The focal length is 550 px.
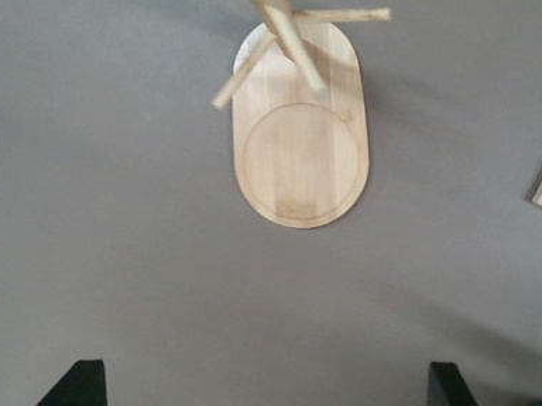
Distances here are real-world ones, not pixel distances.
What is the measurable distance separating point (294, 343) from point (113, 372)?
0.20 m

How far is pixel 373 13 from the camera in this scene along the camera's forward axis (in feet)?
1.27

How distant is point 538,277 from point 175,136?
0.41 metres

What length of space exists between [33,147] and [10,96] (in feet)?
0.20

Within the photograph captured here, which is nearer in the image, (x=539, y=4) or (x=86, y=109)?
(x=539, y=4)

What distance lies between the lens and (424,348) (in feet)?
1.88

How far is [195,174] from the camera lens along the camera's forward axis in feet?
1.92

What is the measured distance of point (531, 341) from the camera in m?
0.56

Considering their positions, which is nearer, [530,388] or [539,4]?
[539,4]

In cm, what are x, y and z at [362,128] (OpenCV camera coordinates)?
(9.3, -7.5, 54.8)

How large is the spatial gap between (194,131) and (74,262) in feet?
0.65

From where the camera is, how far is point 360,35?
0.55 metres

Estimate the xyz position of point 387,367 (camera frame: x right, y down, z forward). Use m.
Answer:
(0.124, 0.174, 0.579)

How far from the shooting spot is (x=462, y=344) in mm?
566

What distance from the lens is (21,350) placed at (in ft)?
2.07

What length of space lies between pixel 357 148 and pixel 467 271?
0.563 feet

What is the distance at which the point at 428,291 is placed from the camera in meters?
0.57

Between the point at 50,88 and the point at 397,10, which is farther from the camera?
the point at 50,88

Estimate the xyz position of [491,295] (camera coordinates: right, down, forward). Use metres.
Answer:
(0.230, 0.096, 0.558)

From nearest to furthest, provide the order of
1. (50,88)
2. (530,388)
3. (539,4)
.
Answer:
1. (539,4)
2. (530,388)
3. (50,88)

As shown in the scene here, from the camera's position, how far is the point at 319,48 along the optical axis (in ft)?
1.79

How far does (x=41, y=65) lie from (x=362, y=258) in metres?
0.40

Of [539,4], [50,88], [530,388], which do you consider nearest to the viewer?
[539,4]
